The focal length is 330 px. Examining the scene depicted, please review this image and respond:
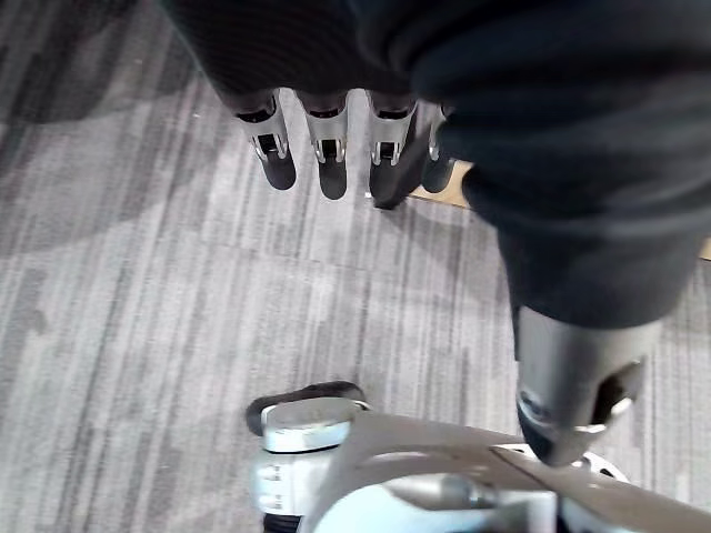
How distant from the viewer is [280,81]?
89 millimetres

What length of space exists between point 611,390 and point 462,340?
2.047ft

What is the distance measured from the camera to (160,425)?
1.765 feet

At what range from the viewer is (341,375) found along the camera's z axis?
0.617 m

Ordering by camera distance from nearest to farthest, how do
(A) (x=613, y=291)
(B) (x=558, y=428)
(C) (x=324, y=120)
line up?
(A) (x=613, y=291), (B) (x=558, y=428), (C) (x=324, y=120)

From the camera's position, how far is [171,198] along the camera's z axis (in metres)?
0.609

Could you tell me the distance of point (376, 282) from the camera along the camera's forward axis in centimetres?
66.3

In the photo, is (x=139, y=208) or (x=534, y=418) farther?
(x=139, y=208)

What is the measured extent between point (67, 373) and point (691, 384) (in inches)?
46.57

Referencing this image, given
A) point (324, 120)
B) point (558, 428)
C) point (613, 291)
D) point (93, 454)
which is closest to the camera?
point (613, 291)

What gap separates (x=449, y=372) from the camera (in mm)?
657

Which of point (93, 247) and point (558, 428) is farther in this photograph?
point (93, 247)

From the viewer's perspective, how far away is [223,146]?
25.45 inches

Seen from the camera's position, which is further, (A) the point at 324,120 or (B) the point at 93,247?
(B) the point at 93,247

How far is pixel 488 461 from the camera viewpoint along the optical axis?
0.443ft

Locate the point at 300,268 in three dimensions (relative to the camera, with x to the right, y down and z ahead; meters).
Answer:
(-0.122, -0.016, 0.636)

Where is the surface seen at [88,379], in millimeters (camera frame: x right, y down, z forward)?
(-434, 161, 529)

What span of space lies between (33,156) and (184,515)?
25.43 inches

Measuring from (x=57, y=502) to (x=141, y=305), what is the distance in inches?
12.00

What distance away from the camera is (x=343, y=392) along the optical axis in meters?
0.564

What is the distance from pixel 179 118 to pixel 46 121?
0.218 m

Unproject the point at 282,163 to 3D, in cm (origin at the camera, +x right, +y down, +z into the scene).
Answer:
(-3.9, -5.4, 16.2)

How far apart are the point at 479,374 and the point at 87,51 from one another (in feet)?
3.170
